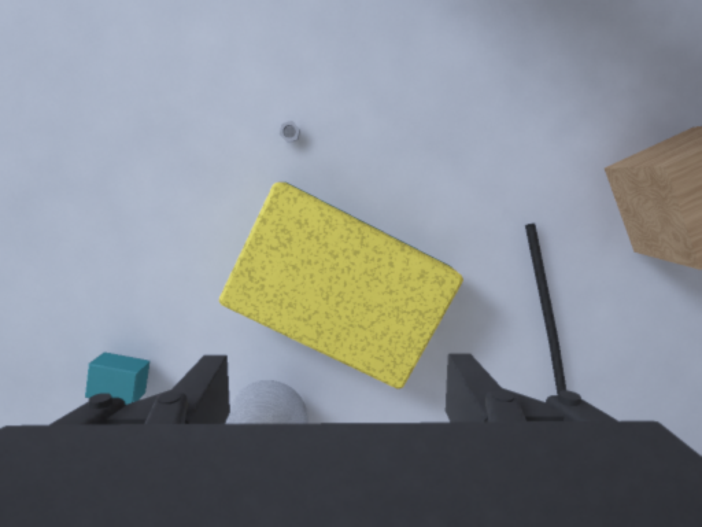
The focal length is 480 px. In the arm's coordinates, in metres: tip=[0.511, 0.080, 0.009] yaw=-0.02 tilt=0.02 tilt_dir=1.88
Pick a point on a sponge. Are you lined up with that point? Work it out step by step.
Sponge: at (339, 286)
Spot straight below the gripper: (340, 295)
Offset right in the picture ≈ 0.000 m
Offset up in the picture ≈ 0.005 m
Picture right, in the arm's axes = (cos(yaw), sin(yaw)) = (cos(-0.02), sin(-0.02)) = (1.000, -0.020)
Picture up, in the arm's axes = (-sin(yaw), cos(yaw)) = (0.020, 1.000)
Move = offset right × picture right + offset up × picture up = 0.000 × (1.000, -0.020) + 0.005 × (0.020, 1.000) = (0.000, 0.005) m
Goal = tip + move = (0.511, 0.080) + (0.000, 0.005) = (0.511, 0.085) m
Length of the move = √(0.000² + 0.005²) = 0.005 m
Lined up (within 0.02 m)? 0.005 < 0.02, so yes
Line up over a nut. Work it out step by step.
Nut: at (283, 133)
Spot straight below the gripper: (340, 295)
Offset right in the picture ≈ -0.030 m
Offset up in the picture ≈ 0.081 m
Picture right, in the arm's axes = (cos(yaw), sin(yaw)) = (cos(-0.02), sin(-0.02)) = (1.000, -0.020)
Picture up, in the arm's axes = (-sin(yaw), cos(yaw)) = (0.020, 1.000)
Move = offset right × picture right + offset up × picture up = -0.030 × (1.000, -0.020) + 0.081 × (0.020, 1.000) = (-0.028, 0.082) m
Goal = tip + move = (0.511, 0.080) + (-0.028, 0.082) = (0.483, 0.162) m
Length of the move = √((-0.028)² + 0.082²) = 0.087 m
Lined up to begin with (within 0.02 m)? 0.087 ≥ 0.02, so no
